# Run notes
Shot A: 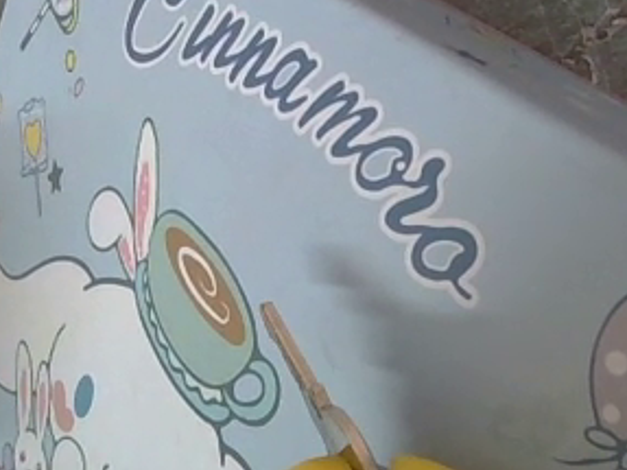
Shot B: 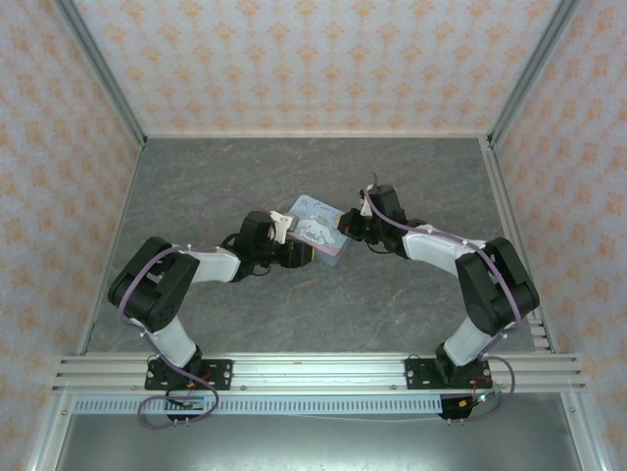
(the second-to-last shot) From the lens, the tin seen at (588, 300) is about 88 mm away.
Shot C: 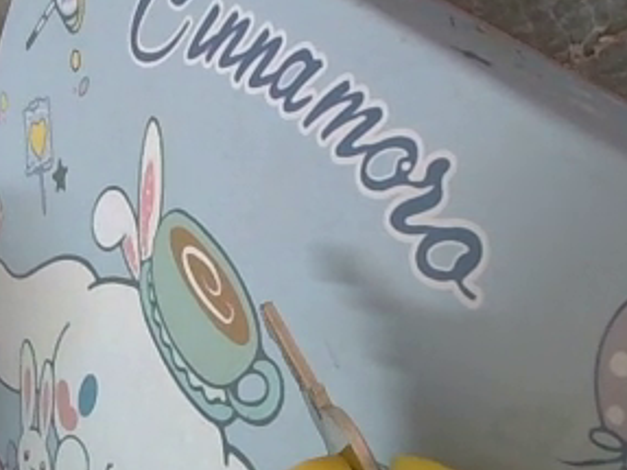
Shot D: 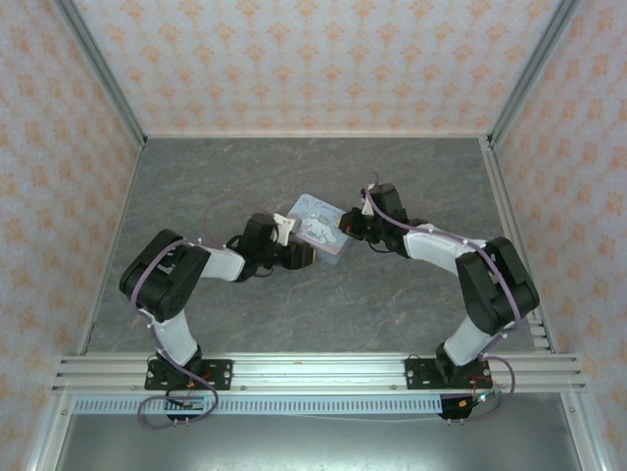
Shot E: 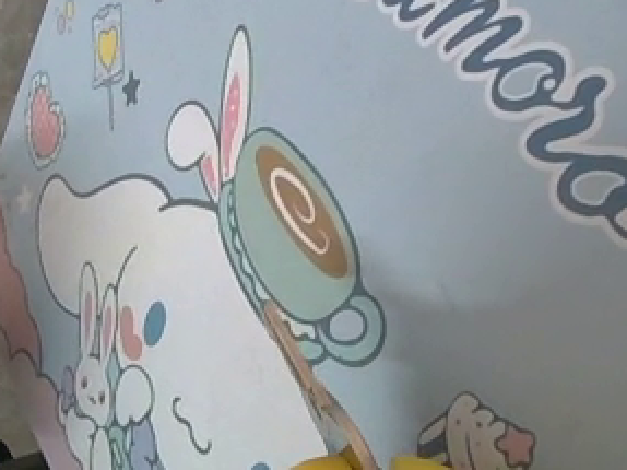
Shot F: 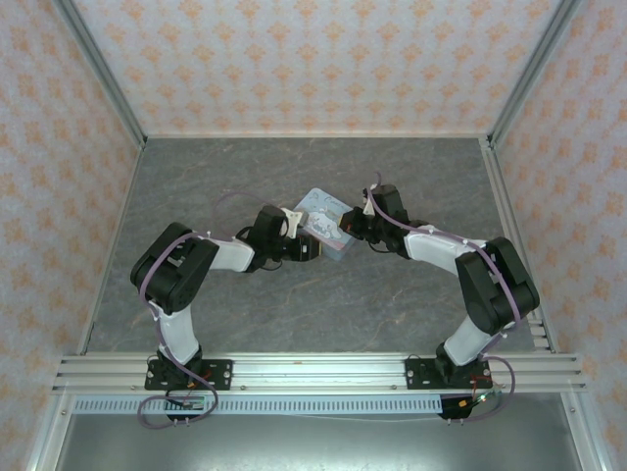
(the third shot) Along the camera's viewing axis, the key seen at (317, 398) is 110 mm out.
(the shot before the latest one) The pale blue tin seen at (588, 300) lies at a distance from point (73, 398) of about 102 mm.
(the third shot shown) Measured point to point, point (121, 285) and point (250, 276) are 33 mm apart.
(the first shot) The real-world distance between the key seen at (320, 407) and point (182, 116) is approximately 51 mm.
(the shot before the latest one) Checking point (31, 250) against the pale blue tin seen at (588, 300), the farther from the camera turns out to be point (31, 250).
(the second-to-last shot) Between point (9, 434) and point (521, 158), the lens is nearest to point (521, 158).
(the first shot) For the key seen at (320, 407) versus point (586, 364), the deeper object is the key seen at (320, 407).
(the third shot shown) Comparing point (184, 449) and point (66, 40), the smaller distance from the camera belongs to point (184, 449).
